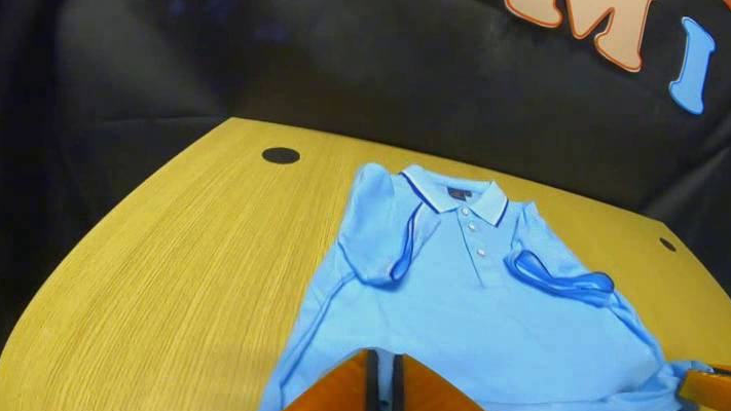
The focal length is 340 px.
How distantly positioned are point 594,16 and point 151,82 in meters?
0.76

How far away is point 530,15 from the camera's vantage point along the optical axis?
396 millimetres

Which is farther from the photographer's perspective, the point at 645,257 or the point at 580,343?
the point at 645,257

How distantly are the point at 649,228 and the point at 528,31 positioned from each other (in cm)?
57.3

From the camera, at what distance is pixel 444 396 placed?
9.7 centimetres

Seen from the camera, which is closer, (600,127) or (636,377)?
(636,377)

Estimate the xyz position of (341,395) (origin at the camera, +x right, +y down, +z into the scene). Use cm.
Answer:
(-1.0, 7.6, 9.8)

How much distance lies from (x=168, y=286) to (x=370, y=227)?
18.9cm

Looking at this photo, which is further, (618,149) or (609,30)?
(618,149)

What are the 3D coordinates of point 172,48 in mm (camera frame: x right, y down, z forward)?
(-320, -297, 413)

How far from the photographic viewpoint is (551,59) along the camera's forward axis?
0.44 meters

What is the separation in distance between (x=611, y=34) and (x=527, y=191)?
0.39 meters

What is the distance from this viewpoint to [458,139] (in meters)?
0.53

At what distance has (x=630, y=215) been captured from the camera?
0.60 m

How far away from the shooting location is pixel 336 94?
497 mm

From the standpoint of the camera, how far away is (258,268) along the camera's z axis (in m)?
0.24

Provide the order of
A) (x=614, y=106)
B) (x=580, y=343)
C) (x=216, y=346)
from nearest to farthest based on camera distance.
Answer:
(x=216, y=346) → (x=580, y=343) → (x=614, y=106)

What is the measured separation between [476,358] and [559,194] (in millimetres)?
482

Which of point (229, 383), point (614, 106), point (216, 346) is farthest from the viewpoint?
point (614, 106)

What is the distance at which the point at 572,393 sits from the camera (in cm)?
17.2

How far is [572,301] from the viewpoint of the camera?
0.874ft

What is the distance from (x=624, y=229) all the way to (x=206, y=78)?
82.3 centimetres

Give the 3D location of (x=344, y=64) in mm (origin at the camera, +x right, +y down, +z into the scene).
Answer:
(-36, -250, 470)
